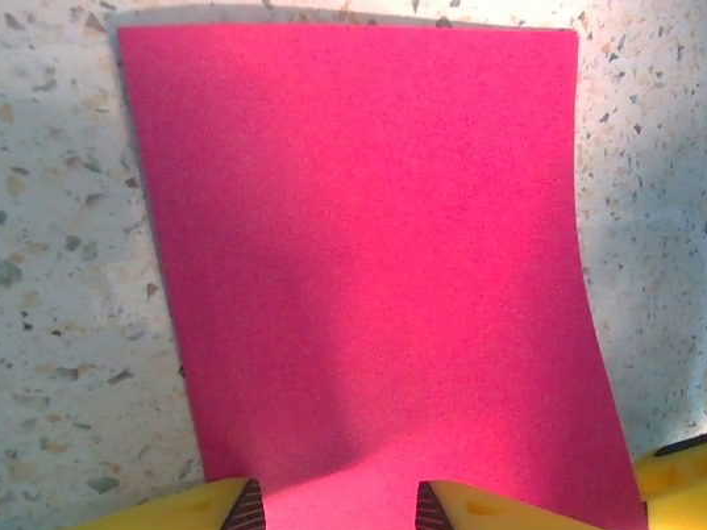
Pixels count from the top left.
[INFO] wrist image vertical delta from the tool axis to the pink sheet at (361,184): 5.2cm up
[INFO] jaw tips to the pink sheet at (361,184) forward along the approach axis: 2.4cm
